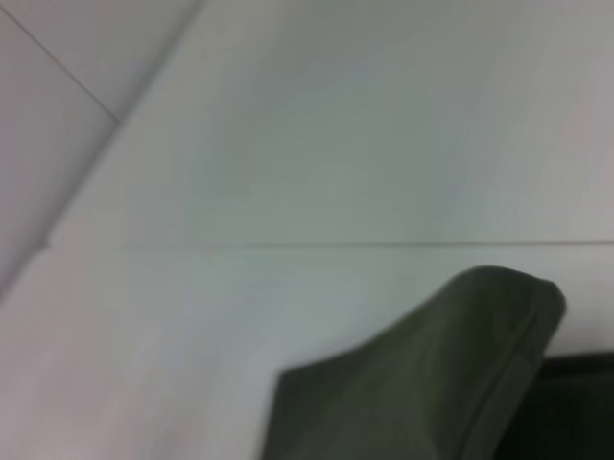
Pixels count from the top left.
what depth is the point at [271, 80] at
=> Depth: 704 mm.
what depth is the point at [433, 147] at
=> Depth: 490 mm.
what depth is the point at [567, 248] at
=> Depth: 372 mm.
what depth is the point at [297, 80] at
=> Depth: 671 mm.
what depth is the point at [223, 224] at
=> Depth: 576 mm.
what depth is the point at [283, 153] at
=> Depth: 597 mm.
